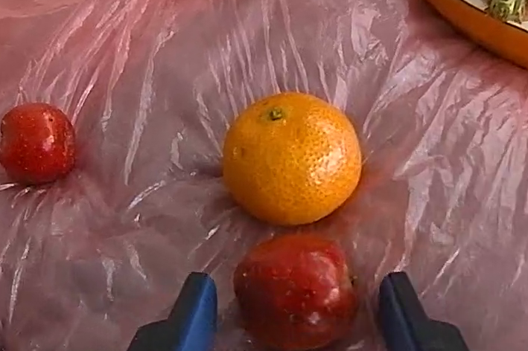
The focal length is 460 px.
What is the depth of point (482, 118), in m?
0.165
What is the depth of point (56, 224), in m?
0.149
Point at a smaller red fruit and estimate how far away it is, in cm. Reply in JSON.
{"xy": [35, 131], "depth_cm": 15.5}
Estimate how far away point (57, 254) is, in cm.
14.2
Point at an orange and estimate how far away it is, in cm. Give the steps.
Position in the image: (292, 151)
Endpoints: (223, 159), (360, 159)
Size in the image = 360 - 223 = 137 px
True size ≈ 4.3 cm
Depth = focal length × true size / size in the image = 460 × 4.3 / 137 = 14.4 cm
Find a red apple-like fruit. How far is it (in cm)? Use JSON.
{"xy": [296, 295], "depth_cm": 11.2}
